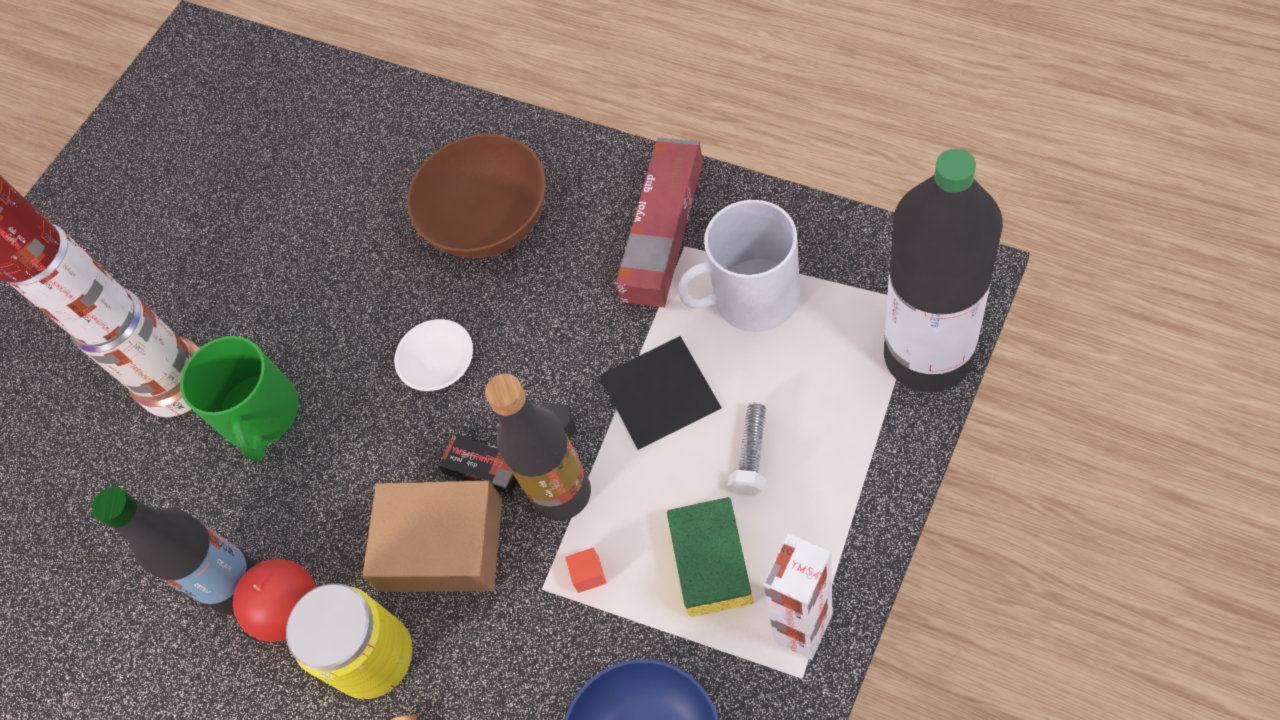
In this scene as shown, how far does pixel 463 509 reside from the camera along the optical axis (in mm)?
1112

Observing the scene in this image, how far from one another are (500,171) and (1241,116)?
1.471 metres

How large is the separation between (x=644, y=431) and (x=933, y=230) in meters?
0.375

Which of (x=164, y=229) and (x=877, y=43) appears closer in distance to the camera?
(x=164, y=229)

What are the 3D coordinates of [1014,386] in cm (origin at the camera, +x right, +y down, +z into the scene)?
(61.6, 4.4, 192.6)

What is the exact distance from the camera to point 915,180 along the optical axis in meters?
2.139

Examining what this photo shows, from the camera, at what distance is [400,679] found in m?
1.088

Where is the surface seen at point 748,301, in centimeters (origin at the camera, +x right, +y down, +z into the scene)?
(10.7, -5.8, 115.5)

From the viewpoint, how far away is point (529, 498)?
1.123 meters

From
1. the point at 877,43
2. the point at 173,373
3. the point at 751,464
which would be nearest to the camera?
the point at 751,464

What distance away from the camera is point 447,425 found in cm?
121.4

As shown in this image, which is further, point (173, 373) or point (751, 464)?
point (173, 373)

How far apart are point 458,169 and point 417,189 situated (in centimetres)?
5.8

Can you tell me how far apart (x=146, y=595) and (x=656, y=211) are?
0.652 meters

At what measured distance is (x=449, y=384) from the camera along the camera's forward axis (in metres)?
1.214

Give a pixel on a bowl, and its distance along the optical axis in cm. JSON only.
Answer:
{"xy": [433, 355], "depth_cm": 125.1}

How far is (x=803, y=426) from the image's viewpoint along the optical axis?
115.4cm

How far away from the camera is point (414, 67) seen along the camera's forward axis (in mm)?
2453

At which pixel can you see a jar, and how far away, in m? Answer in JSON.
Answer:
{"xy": [349, 641], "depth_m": 1.000}
